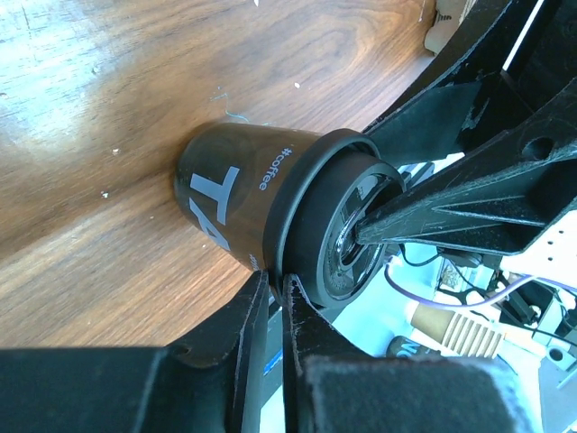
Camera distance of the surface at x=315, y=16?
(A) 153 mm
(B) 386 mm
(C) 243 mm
C
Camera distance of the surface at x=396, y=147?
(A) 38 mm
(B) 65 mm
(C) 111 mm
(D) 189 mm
D
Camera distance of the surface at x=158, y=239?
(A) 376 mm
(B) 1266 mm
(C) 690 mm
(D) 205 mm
D
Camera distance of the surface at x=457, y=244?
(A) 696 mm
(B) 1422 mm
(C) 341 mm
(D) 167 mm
D
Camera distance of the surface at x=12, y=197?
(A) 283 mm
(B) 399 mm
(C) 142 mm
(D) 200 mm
C
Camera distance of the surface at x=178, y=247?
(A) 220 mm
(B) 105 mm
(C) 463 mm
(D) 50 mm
A
